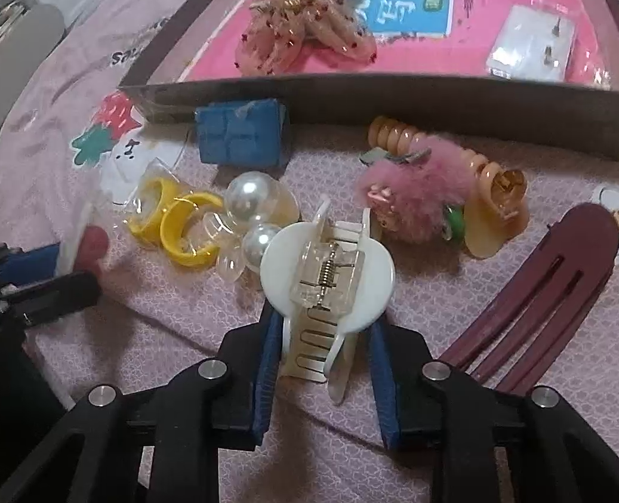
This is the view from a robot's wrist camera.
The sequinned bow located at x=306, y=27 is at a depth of 18.5 cm.
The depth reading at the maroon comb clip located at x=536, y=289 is 10.8 cm.
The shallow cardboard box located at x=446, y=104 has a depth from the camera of 13.3 cm.
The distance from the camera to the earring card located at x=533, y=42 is 13.9 cm.
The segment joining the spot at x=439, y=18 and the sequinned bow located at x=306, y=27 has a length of 8.3 cm.
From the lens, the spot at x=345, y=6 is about 18.3 cm away.
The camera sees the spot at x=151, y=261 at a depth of 18.4 cm.
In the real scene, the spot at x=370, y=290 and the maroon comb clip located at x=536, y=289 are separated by 5.9 cm, point to point.
